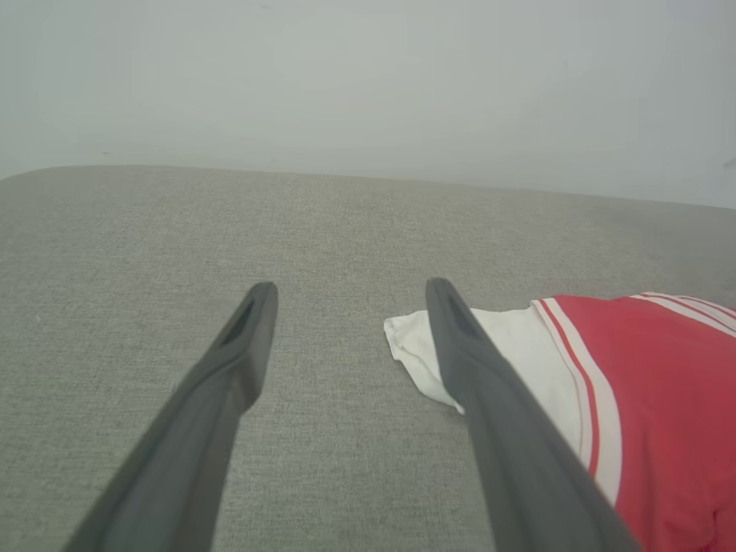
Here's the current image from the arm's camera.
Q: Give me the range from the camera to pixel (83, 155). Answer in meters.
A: 0.596 meters or so.
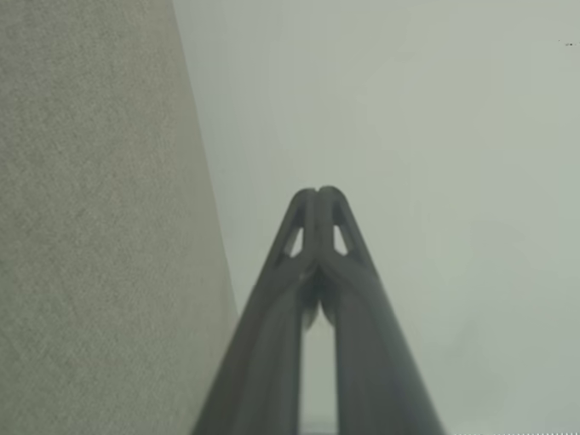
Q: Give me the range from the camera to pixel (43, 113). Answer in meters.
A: 0.201 meters or so.
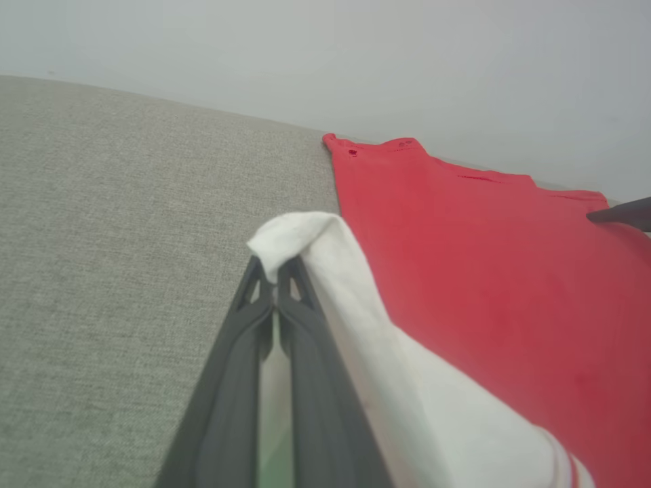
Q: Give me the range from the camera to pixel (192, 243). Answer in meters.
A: 0.184 meters or so.
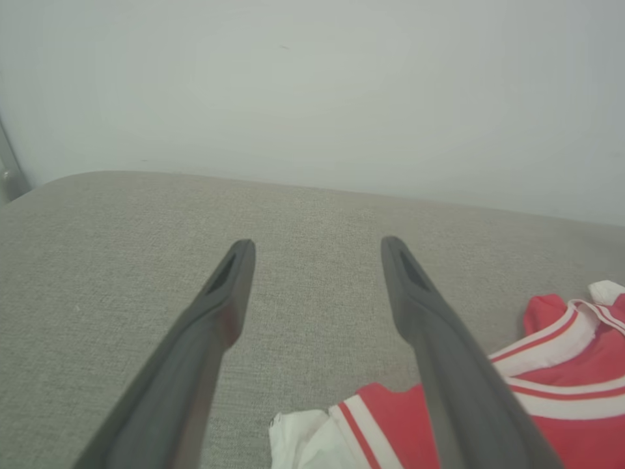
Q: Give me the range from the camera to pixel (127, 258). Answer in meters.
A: 0.291 meters or so.
